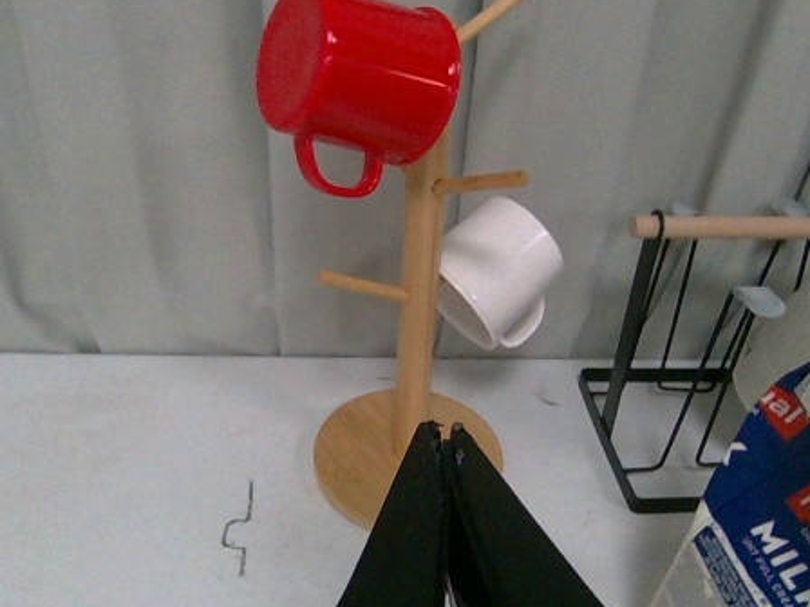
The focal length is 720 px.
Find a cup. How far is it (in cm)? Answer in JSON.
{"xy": [499, 255], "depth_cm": 40.7}
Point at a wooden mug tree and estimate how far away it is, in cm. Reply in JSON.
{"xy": [364, 438], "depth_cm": 48.0}
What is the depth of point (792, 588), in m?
0.271
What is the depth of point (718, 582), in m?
0.295
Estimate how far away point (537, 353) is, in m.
0.572
